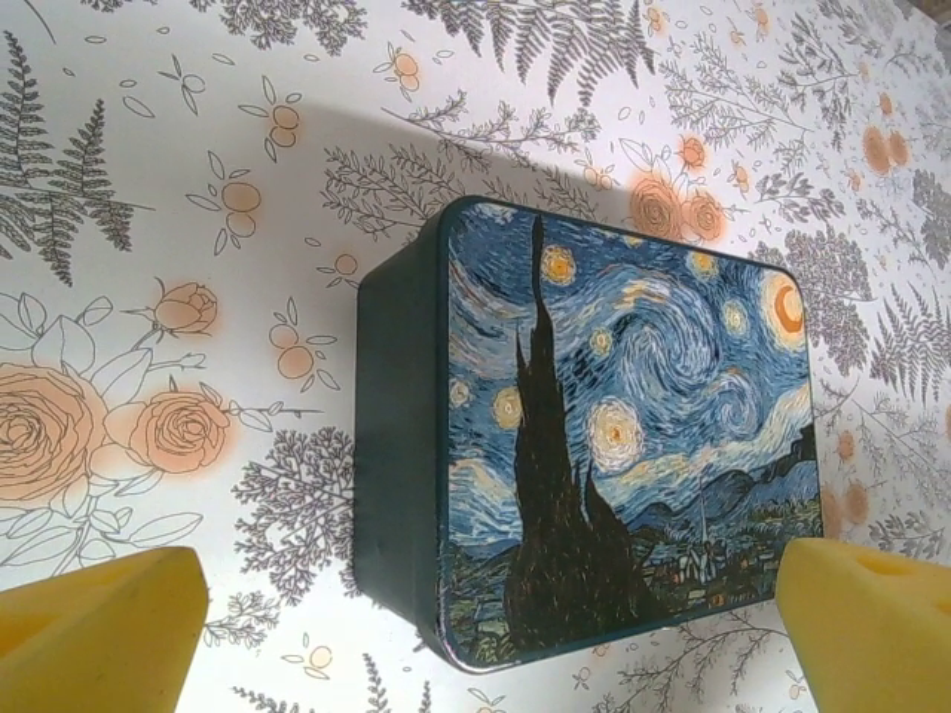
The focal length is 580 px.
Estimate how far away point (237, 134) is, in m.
0.20
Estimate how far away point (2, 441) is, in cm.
16.1
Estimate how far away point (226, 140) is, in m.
0.20
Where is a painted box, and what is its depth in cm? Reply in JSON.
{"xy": [589, 474], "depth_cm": 17.2}
